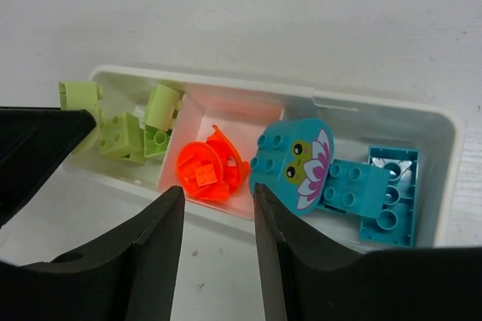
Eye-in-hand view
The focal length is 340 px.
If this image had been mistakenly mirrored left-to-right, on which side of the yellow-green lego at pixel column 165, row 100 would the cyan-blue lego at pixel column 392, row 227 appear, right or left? left
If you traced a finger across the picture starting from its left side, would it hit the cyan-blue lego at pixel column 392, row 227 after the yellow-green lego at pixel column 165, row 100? yes
